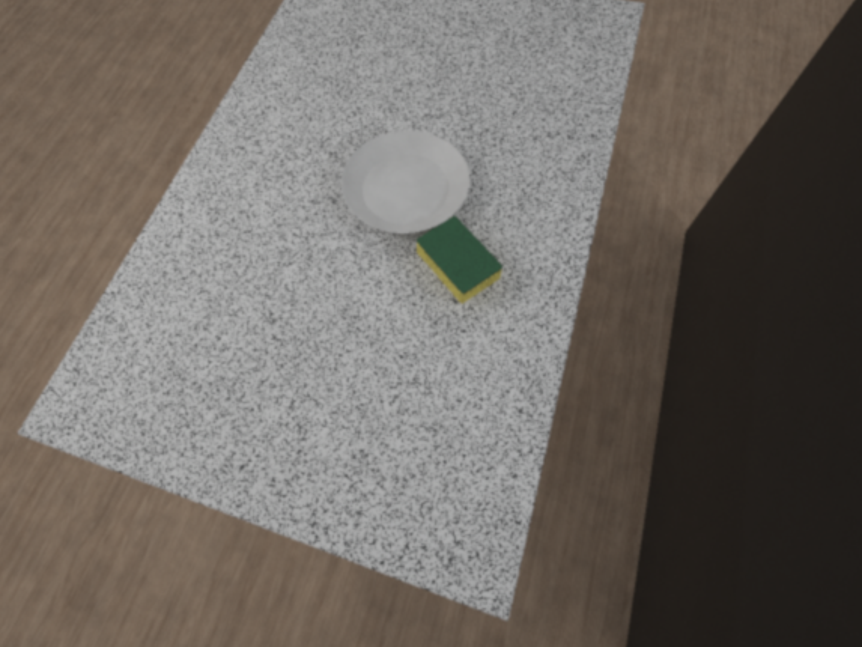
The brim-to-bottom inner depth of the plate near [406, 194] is 0.022 m.
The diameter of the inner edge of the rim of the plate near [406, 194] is 0.203 m.
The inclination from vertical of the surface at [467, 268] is 90 degrees.
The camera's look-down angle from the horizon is 65 degrees.
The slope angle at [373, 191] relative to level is 0 degrees.
